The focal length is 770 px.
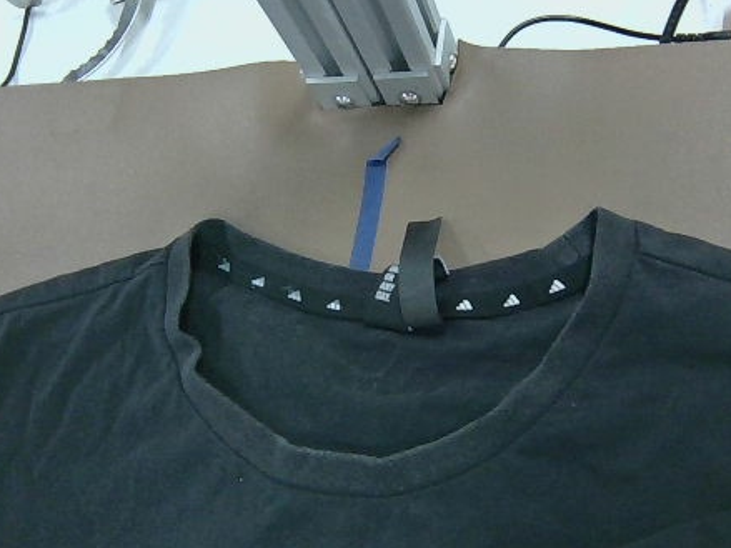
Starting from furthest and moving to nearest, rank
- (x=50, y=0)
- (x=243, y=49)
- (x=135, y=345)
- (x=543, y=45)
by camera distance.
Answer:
1. (x=50, y=0)
2. (x=243, y=49)
3. (x=543, y=45)
4. (x=135, y=345)

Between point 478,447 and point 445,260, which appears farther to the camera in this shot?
point 445,260

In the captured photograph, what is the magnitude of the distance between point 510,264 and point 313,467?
0.114m

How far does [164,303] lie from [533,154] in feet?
0.595

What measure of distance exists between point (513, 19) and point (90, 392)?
0.343 m

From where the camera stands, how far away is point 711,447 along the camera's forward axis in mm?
264

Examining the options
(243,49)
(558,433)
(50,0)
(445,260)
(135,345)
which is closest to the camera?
(558,433)

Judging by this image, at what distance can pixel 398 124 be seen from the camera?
0.364m

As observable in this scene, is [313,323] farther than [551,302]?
Yes

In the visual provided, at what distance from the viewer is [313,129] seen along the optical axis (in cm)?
38.1

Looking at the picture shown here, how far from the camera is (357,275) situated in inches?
13.42

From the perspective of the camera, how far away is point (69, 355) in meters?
0.376

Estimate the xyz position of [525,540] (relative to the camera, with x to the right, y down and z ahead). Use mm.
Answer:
(58, 96, 273)

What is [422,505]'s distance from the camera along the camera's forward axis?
289 mm

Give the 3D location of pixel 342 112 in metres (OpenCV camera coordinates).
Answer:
(-0.011, -0.078, 0.377)

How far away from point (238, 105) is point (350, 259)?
0.370ft

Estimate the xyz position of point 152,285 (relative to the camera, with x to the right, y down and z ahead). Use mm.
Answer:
(-99, 6, 369)

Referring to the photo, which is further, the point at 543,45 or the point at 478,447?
the point at 543,45

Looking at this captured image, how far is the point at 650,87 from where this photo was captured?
13.01 inches

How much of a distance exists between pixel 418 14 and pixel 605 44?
0.194 metres

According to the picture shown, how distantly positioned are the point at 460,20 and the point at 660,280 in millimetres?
293

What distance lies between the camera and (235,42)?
0.581 metres

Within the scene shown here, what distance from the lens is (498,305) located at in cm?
31.3
